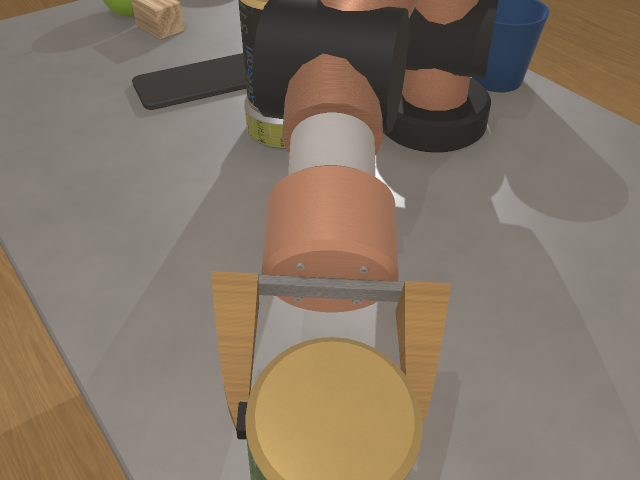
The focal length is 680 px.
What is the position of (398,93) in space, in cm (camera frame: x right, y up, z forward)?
(5.7, 10.6, 48.7)

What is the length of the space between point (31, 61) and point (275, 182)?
386 millimetres

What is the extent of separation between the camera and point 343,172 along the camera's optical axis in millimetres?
372

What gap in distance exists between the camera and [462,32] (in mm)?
582

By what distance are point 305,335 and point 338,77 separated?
18.4cm

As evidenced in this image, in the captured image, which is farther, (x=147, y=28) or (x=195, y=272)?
(x=147, y=28)

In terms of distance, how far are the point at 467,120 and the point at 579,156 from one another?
115 mm

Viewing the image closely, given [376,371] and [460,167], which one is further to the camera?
[460,167]

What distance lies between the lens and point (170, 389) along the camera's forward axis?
455mm

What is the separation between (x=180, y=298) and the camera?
20.35 inches

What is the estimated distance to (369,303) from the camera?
1.294 ft

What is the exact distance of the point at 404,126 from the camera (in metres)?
0.645

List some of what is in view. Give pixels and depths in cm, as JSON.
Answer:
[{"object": "block", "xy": [159, 17], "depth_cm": 82.4}]

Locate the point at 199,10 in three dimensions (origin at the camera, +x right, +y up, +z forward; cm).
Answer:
(-16.2, 30.8, 90.6)

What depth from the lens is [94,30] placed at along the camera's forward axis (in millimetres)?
864

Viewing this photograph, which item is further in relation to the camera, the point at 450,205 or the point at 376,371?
the point at 450,205

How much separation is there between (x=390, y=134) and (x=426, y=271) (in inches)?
7.20

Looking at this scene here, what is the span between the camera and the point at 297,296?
14.86 inches
